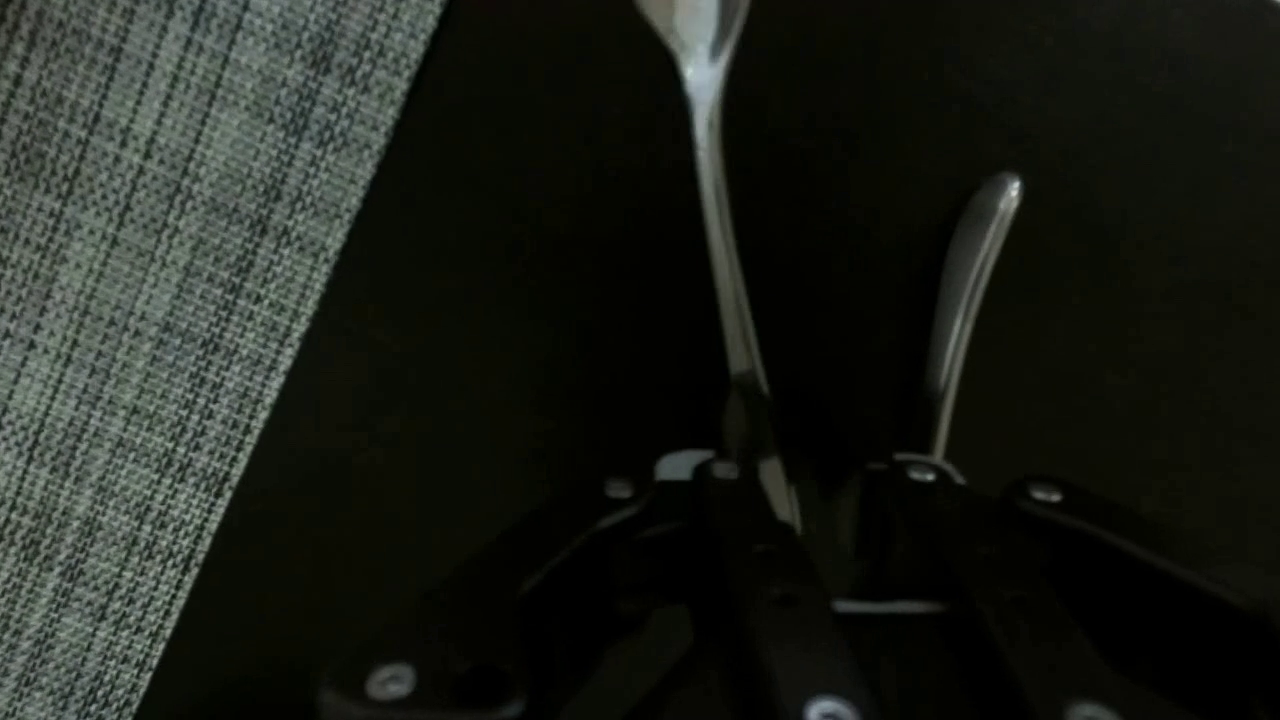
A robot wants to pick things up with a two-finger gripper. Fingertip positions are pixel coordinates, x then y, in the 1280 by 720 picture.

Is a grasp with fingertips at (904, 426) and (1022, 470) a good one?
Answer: No

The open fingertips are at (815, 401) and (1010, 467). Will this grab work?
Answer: No

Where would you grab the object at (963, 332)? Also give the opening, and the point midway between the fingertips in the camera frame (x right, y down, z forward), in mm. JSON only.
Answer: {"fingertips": [[894, 278], [1017, 322]], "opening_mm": 31, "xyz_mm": [71, -14, 168]}

